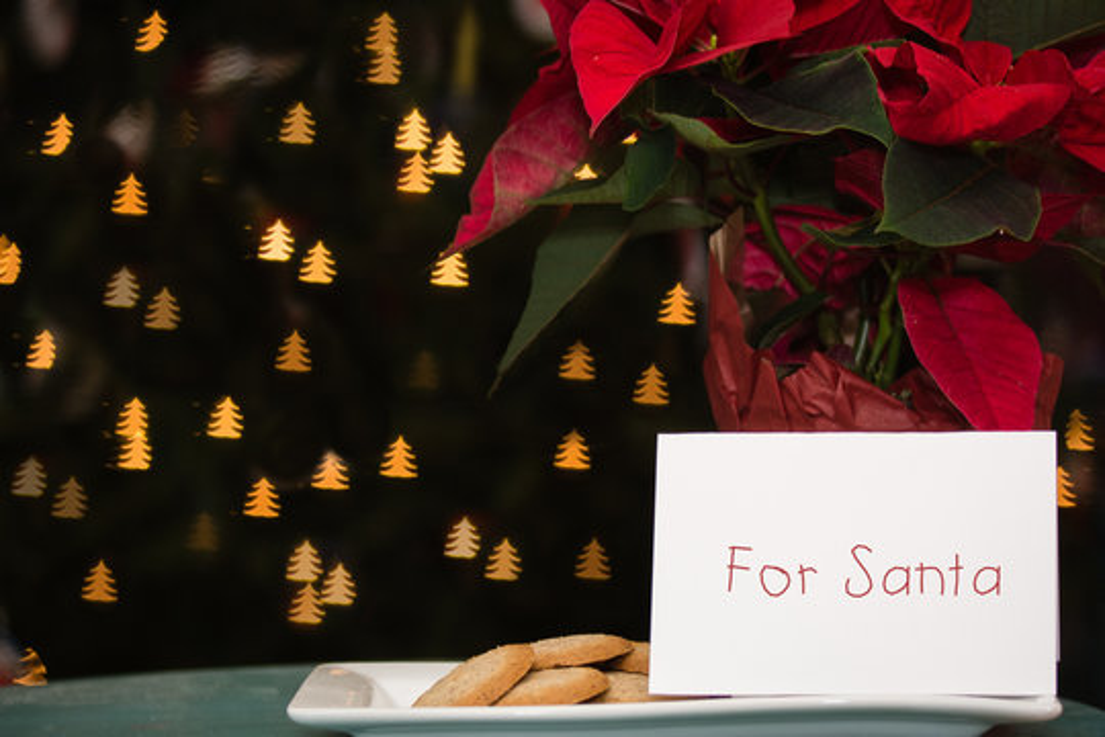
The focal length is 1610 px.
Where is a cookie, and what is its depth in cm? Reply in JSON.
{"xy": [479, 678], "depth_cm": 68.9}
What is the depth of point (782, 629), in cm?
66.6
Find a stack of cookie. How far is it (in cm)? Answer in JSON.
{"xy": [549, 674], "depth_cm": 69.6}
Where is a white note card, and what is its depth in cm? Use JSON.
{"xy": [856, 564], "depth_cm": 66.6}
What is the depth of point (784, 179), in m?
0.78
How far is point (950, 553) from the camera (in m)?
0.66
